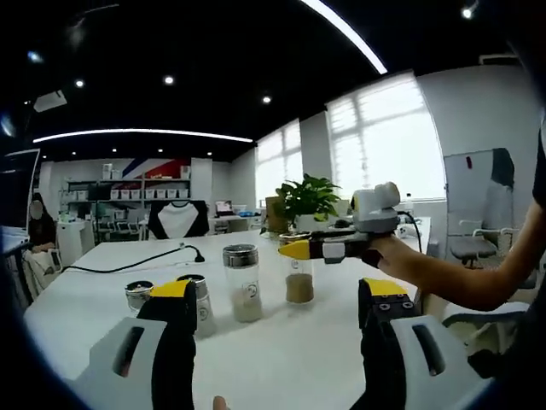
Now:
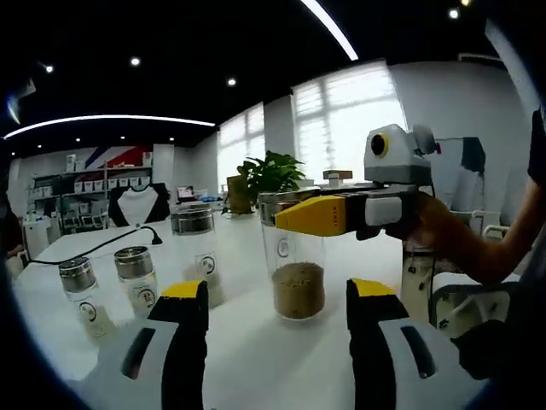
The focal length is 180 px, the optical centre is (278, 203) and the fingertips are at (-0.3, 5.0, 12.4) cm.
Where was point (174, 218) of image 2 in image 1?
[225, 254]
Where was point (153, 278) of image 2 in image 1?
[207, 301]
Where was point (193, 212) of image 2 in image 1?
[242, 251]
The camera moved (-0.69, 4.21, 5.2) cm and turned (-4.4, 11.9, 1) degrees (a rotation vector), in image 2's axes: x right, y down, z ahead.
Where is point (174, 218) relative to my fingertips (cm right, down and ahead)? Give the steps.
Match in image 1: (225, 254)
Lens distortion: too large to triangulate
Depth by eye ≈ 17.9 cm
Right of the camera ≈ -11.8 cm
Down from the camera ≈ 1.7 cm
From the fingertips = (right, down, depth) - fingertips = (-11.8, 1.7, 17.9) - (-0.3, 5.0, 12.4) = (-11.5, -3.3, 5.5) cm
Between the fingers? no
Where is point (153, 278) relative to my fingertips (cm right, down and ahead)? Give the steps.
Match in image 1: (207, 301)
Lens distortion: too large to triangulate
Depth by eye ≈ 14.0 cm
Right of the camera ≈ -13.0 cm
Down from the camera ≈ 7.8 cm
From the fingertips = (right, down, depth) - fingertips = (-13.0, 7.8, 14.0) - (-0.3, 5.0, 12.4) = (-12.7, 2.8, 1.6) cm
Between the fingers? no
